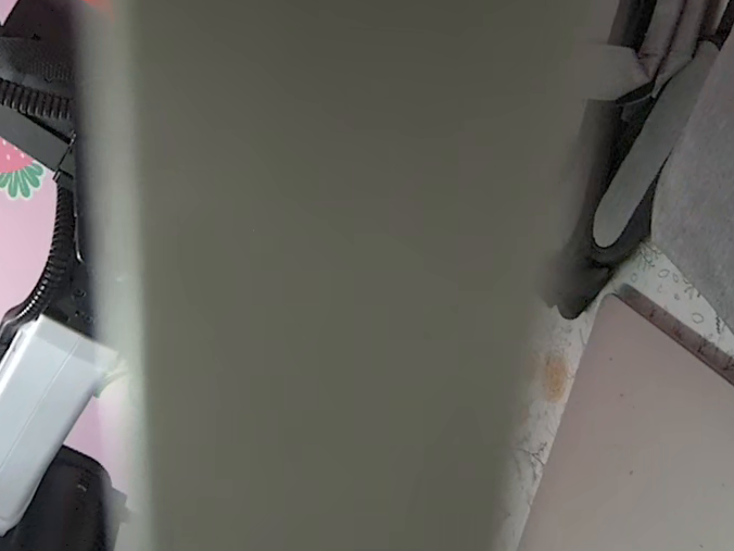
(1) What distance separates the surface at 584,388 from the surface at 556,453?
Solution: 5.3 cm
(2) What's nearer the camera in this picture, the surface at 684,313 or the surface at 724,501?
Solution: The surface at 724,501
(3) For the log: distance between the surface at 684,313 and the surface at 659,465?
Solution: 9.0 cm
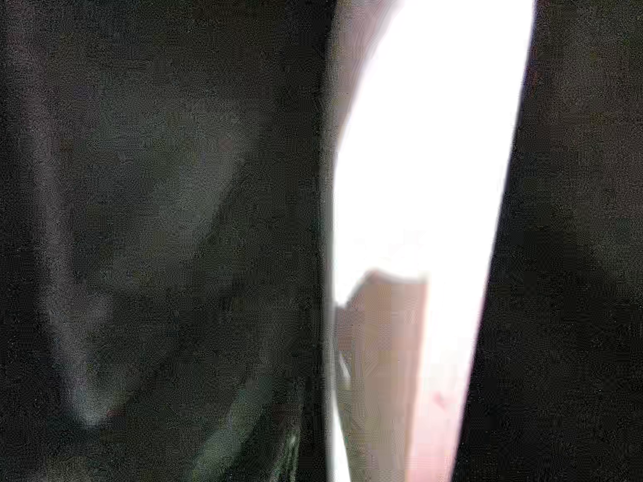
(4) What distance separates the surface at 412,435 from the surface at 438,464?
Solution: 0.8 cm
(5) What's nearer the camera in this picture, the surface at 412,435 or the surface at 292,449?
Solution: The surface at 412,435
(6) For the log: distance between the surface at 280,423 and the surface at 292,449?
Solution: 0.8 cm
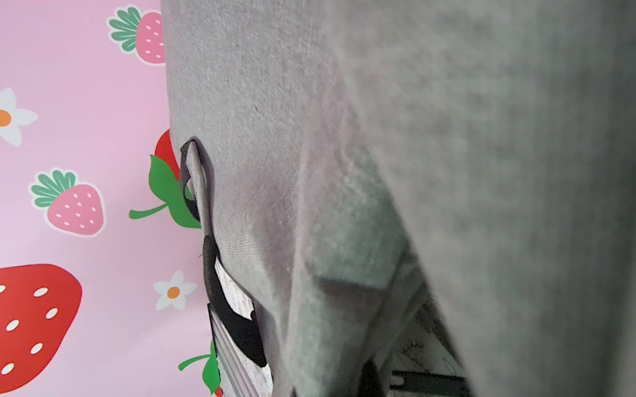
(7) What distance separates the surface at 102,181 from the surface at 74,65?
Solution: 14.6 cm
(8) What's nearer the camera in this picture, the surface at 107,396 or the surface at 74,65?
Solution: The surface at 74,65
(9) For the log: distance between the surface at 59,276 and the surface at 190,263?
Solution: 17.1 cm
